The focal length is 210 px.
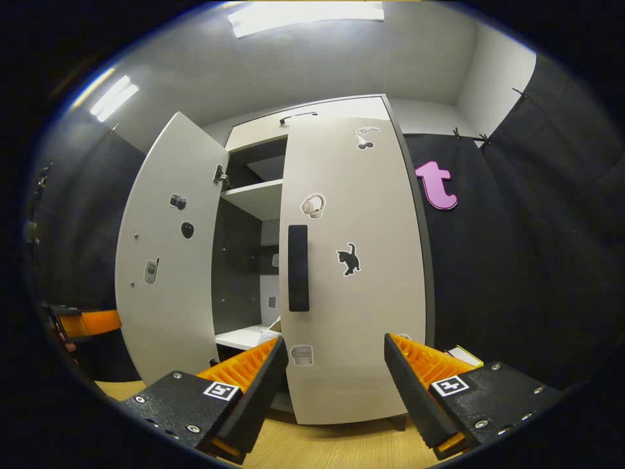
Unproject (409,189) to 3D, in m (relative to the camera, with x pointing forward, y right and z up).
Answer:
(0.371, 0.190, 0.102)

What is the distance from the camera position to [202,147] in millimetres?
454

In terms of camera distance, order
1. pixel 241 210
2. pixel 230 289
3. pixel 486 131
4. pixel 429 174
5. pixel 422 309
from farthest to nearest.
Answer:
pixel 486 131 > pixel 429 174 > pixel 241 210 > pixel 230 289 > pixel 422 309

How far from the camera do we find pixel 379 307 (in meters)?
0.313

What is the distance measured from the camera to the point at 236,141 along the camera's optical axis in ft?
1.928

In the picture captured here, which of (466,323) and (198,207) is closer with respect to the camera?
(198,207)

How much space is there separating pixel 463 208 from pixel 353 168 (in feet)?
2.233

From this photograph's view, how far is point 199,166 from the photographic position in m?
0.451

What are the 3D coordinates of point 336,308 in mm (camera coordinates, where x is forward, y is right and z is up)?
(324, 38, -139)

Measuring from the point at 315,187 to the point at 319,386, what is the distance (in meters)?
0.432

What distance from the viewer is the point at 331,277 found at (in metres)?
0.341

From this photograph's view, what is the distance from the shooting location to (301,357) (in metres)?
0.307

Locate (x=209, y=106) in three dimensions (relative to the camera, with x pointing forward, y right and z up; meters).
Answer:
(1.617, -1.133, 1.539)

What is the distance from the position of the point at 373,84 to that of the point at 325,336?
2.136m

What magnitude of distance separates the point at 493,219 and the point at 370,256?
2.604 ft

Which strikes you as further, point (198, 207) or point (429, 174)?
point (429, 174)

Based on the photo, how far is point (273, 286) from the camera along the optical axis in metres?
0.708

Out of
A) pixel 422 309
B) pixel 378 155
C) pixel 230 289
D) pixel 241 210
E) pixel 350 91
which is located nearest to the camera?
pixel 422 309

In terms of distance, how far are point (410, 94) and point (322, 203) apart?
2.039 metres

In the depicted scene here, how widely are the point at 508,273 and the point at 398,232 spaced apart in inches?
29.34

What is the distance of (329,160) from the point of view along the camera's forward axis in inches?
16.40

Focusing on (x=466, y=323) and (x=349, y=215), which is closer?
(x=349, y=215)

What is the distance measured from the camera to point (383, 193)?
1.231 feet
